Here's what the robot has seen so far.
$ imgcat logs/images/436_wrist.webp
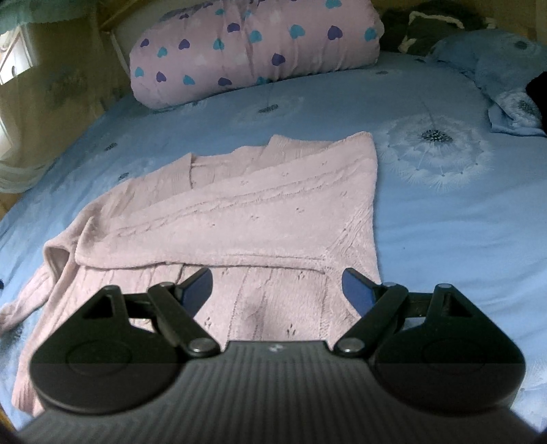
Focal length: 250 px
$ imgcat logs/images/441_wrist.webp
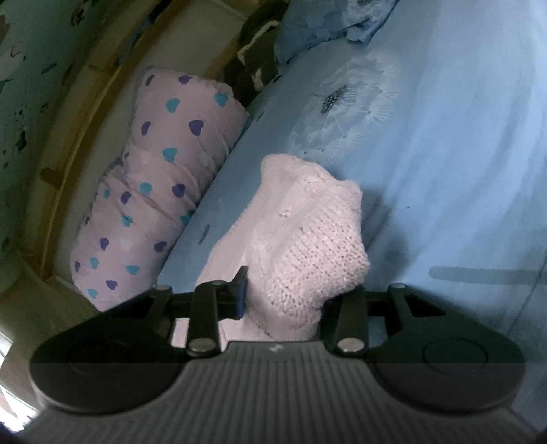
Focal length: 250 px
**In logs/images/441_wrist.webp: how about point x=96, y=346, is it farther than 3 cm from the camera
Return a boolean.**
true

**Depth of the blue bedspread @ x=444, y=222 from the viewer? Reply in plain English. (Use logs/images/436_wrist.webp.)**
The distance from the camera to the blue bedspread @ x=444, y=222 is 19.7 cm.

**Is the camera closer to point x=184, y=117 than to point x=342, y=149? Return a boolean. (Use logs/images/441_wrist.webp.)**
false

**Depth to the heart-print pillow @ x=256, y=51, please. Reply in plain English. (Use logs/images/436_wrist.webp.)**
The scene depth at the heart-print pillow @ x=256, y=51 is 62.3 cm.

